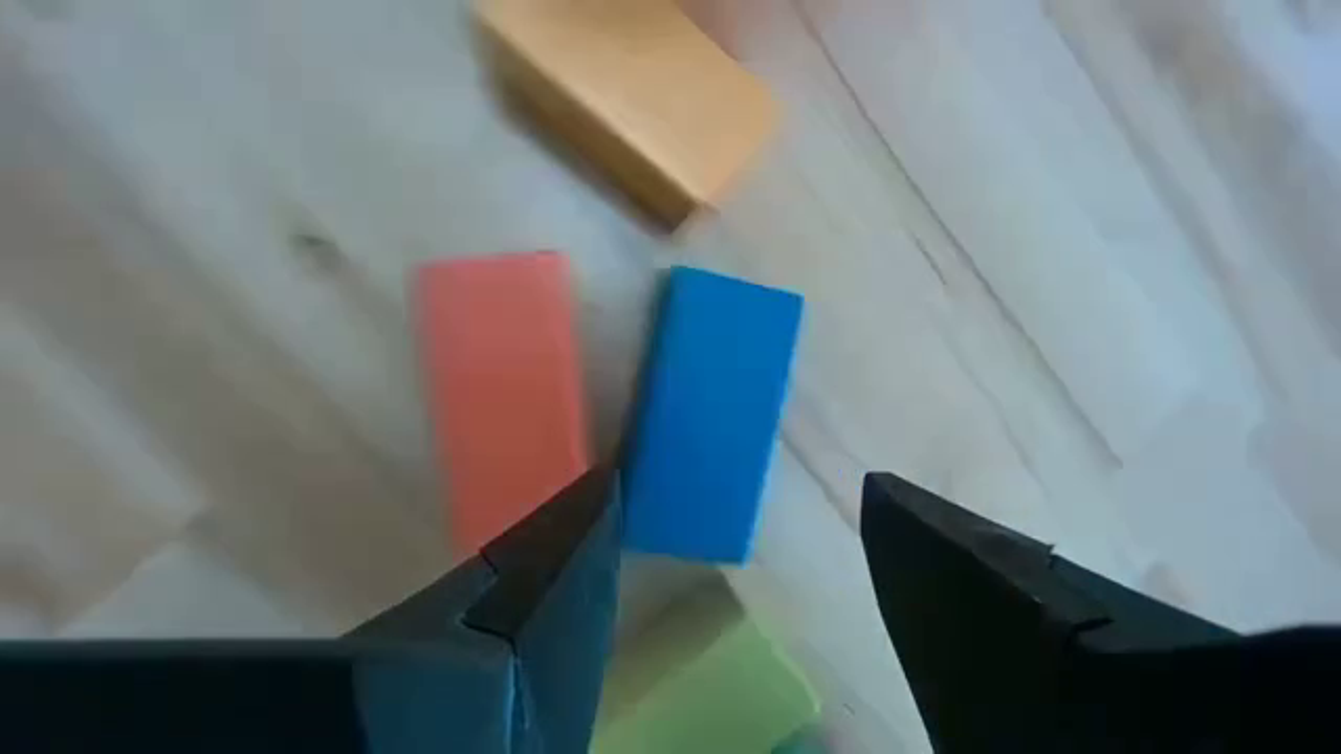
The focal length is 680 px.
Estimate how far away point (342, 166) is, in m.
0.16
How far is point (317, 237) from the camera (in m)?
0.16
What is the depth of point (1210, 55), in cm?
19.7
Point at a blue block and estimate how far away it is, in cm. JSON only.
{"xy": [728, 321], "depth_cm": 14.6}
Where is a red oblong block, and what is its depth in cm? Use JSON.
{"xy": [491, 300], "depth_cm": 14.1}
